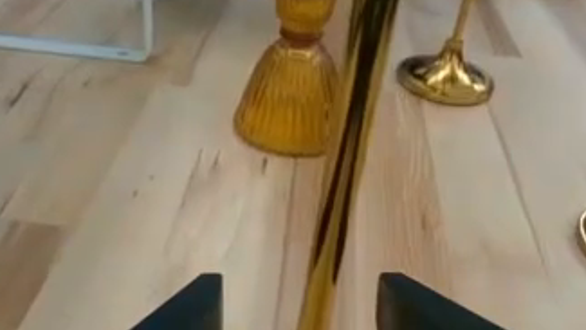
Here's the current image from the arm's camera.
If you stretched a string from the point at column 6, row 215 straight to the point at column 67, row 143, how long would it be? Tell me briefly.
Answer: Best guess: 0.067 m.
Measure the straight-line distance from the point at column 341, row 293 to the point at column 430, row 29. Tell me briefly.
Answer: Looks like 0.334 m.
In this picture, how far from the camera is the point at column 518, row 78? Tell me briefly.
Answer: I'd say 0.458 m.
